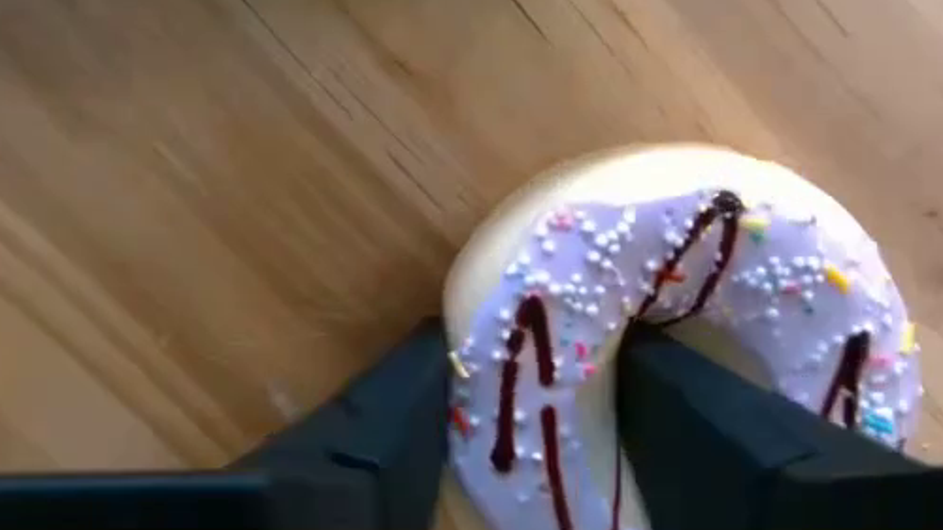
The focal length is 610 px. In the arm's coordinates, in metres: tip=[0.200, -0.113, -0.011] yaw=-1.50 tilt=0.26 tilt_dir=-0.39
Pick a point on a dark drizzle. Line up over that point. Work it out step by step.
Dark drizzle: at (678, 319)
Going straight down, the gripper lands at: (539, 340)
Gap right in the picture: about 0.018 m
Gap up in the picture: about 0.008 m
Picture right, in the arm's axes = (cos(yaw), sin(yaw)) = (cos(-1.50), sin(-1.50)) = (0.071, -0.997)
Picture up, in the arm's axes = (-sin(yaw), cos(yaw)) = (0.997, 0.071)
Move = gap right * picture right + gap up * picture up = 0.018 * (0.071, -0.997) + 0.008 * (0.997, 0.071) = (0.009, -0.017) m
New position = tip + move = (0.200, -0.113) + (0.009, -0.017) = (0.209, -0.130) m
Distance to move = sqrt(0.009^2 + (-0.017)^2) = 0.019 m
Lined up to begin with (within 0.02 m)? 0.019 < 0.02, so yes
